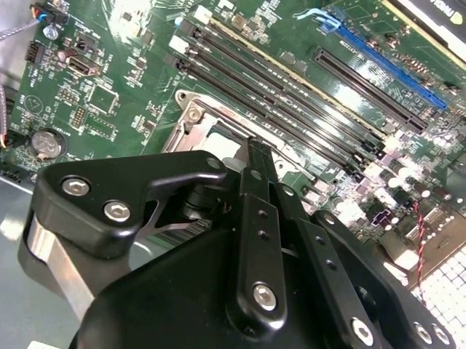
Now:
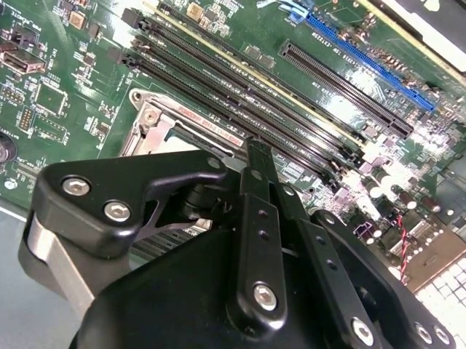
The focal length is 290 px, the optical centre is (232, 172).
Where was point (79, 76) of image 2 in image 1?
[130, 79]
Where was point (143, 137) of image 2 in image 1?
[187, 133]
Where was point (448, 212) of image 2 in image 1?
[458, 200]
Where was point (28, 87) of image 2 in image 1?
[83, 89]
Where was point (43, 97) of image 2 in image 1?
[96, 97]
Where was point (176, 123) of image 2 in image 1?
[218, 120]
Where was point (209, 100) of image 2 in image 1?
[247, 100]
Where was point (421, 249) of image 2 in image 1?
[434, 234]
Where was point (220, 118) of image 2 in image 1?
[256, 116]
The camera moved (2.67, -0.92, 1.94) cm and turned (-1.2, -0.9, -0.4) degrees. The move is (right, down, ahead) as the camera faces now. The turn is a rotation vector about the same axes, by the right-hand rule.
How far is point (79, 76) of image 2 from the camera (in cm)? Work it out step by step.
Match in image 1: (130, 79)
Lens distortion: small
Without the rotation = (130, 79) rotated by (1.2, 0.9, 0.4) degrees = (135, 72)
Disparity in x = 135 - 79 = 56 px
Pixels from centre = 135 - 232 = -97 px
Depth = (focal length × move right - pixels from centre × move ahead) / disparity = (290 × 2.67 - (-97) × 1.94) / 56 = (774.3 - (-188.18)) / 56 = 962.48 / 56 = 17.2 cm
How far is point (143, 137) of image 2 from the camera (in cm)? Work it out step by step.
Match in image 1: (187, 133)
Lens distortion: small
Without the rotation = (187, 133) rotated by (1.2, 0.9, 0.4) degrees = (192, 127)
Disparity in x = 192 - 143 = 49 px
Pixels from centre = 192 - 232 = -40 px
Depth = (focal length × move right - pixels from centre × move ahead) / disparity = (290 × 2.67 - (-40) × 1.94) / 49 = (774.3 - (-77.6)) / 49 = 851.9 / 49 = 17.4 cm
